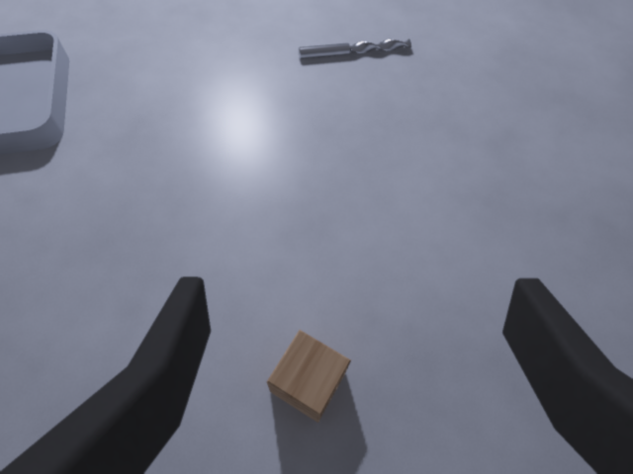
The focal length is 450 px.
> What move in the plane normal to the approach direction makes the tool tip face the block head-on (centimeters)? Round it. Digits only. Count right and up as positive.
-1, -7
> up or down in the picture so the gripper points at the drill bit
up
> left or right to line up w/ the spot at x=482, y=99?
right
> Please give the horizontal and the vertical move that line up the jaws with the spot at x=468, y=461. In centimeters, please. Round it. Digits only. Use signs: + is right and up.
6, -11
